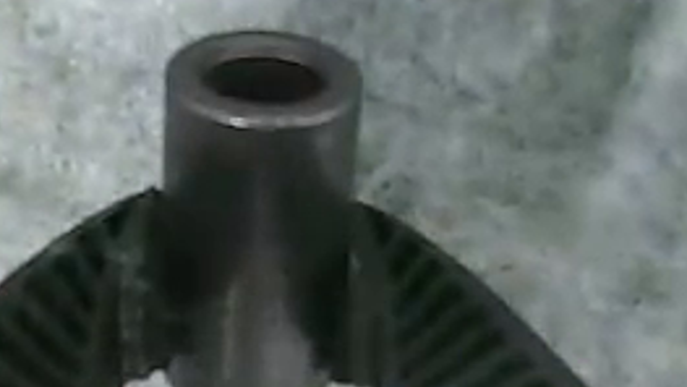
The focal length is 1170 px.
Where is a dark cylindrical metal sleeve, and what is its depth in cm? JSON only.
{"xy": [262, 103], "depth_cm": 12.2}
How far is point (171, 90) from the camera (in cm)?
11.4
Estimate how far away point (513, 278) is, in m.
0.142
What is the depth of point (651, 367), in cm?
14.4
